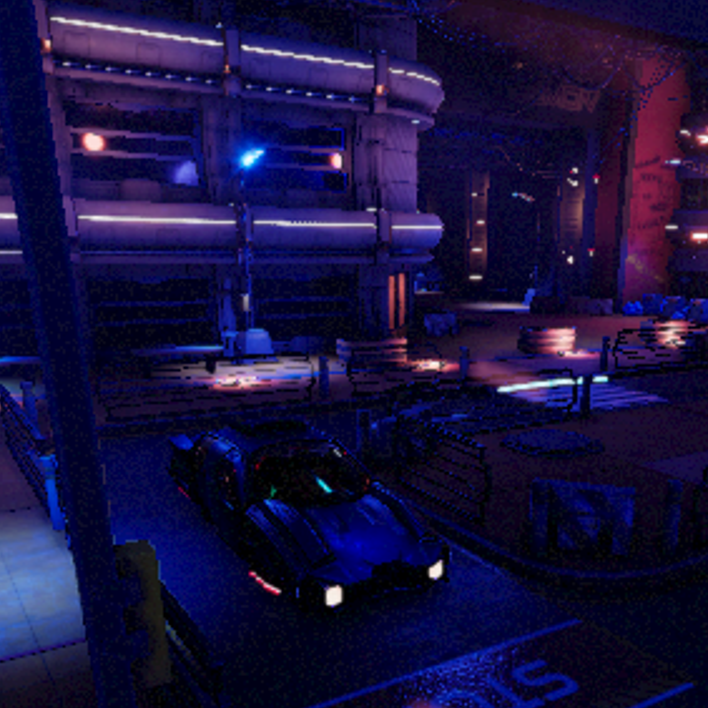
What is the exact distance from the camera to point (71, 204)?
24625mm

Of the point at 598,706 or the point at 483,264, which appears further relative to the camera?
the point at 483,264

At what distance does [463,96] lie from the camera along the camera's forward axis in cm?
4005

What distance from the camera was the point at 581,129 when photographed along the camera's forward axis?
43981 mm

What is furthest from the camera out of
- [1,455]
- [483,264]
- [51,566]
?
[483,264]

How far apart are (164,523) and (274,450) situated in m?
3.25

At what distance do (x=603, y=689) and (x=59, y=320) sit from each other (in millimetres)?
6136

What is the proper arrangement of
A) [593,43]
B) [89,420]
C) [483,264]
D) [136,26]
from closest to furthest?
1. [89,420]
2. [136,26]
3. [593,43]
4. [483,264]

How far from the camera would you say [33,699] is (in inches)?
301

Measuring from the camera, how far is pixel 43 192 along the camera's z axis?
438 cm

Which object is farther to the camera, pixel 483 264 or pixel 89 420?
pixel 483 264

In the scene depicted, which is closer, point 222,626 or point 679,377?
point 222,626

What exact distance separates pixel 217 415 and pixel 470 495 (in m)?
8.21

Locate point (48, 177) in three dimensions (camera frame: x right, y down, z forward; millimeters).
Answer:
(-1394, -768, 4388)

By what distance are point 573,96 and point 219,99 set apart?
2261cm

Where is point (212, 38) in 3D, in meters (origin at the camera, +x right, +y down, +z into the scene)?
(-3.64, -8.40, 25.98)

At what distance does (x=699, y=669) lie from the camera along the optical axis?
25.5ft

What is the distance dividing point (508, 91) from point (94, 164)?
2223 centimetres

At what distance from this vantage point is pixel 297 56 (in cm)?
2715

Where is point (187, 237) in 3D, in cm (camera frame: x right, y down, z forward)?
(-467, -311, 2621)

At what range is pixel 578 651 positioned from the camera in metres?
8.30

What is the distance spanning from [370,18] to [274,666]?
2488 cm

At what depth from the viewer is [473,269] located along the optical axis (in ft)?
178
